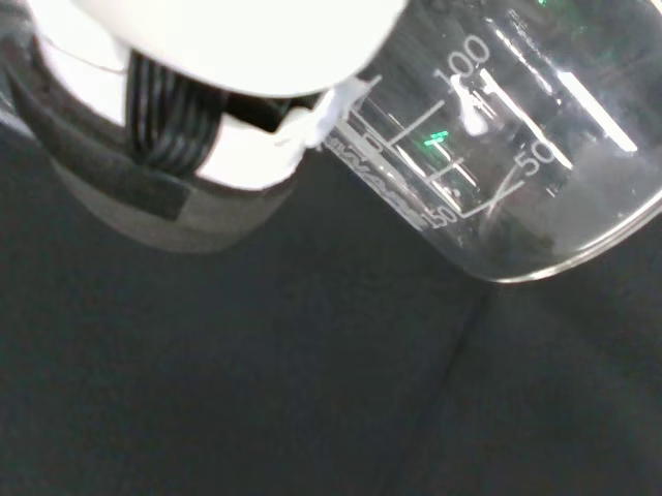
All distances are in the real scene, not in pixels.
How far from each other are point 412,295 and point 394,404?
0.159 ft

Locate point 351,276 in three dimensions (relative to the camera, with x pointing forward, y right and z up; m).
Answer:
(0.268, 0.007, -0.012)

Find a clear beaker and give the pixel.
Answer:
[507,145]

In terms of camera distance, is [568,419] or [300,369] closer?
[300,369]

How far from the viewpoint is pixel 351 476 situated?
0.254 m

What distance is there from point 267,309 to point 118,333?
0.056 metres

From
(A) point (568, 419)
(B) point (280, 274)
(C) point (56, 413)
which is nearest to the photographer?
(C) point (56, 413)

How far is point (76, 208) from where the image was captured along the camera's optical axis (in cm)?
21.9

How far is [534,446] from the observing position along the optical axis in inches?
11.91

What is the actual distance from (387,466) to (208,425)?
0.261 feet

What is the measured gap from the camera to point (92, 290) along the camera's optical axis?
217 mm

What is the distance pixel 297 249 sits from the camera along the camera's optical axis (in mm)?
257

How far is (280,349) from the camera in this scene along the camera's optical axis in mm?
247

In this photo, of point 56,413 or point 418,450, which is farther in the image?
point 418,450

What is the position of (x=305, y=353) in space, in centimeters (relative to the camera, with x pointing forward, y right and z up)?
(25.2, -1.1, -4.2)

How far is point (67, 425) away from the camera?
0.208 metres

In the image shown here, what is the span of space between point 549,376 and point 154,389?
0.633 ft

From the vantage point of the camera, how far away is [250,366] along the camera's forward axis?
24.1 centimetres
